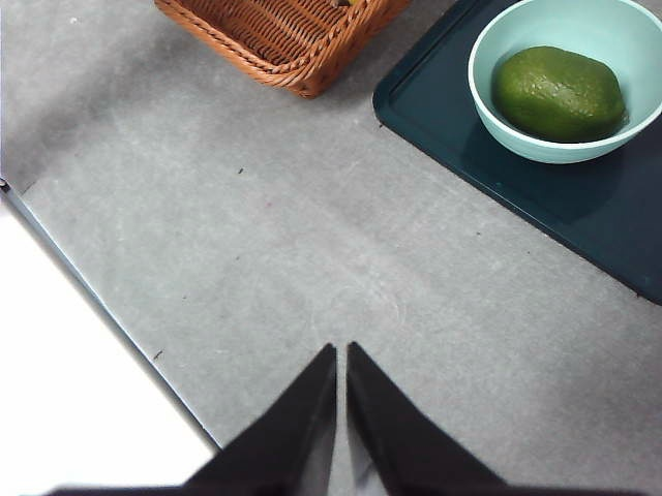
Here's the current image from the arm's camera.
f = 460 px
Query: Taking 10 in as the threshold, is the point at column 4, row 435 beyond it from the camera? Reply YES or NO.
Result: YES
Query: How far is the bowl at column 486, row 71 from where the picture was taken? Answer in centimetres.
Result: 31
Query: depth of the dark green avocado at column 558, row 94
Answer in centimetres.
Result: 29
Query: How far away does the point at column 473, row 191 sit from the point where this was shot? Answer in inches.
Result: 13
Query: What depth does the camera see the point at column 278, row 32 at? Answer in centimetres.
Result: 42
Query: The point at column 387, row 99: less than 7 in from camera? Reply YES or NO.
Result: NO
